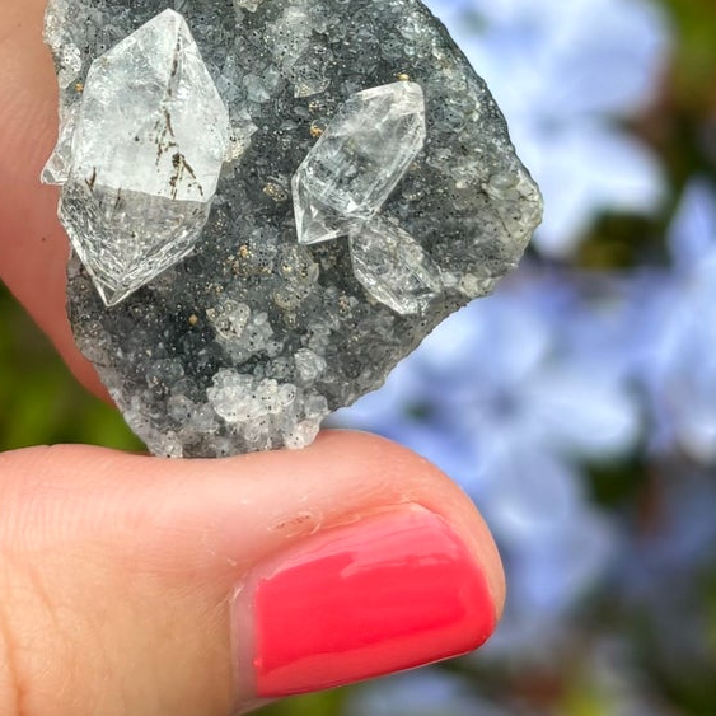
Lengthwise, the clear apophyllite crystal seen at 143,155 comes in at around 1.6 cm.
The clear apophyllite crystal seen at 143,155 measures 0.9 cm across.
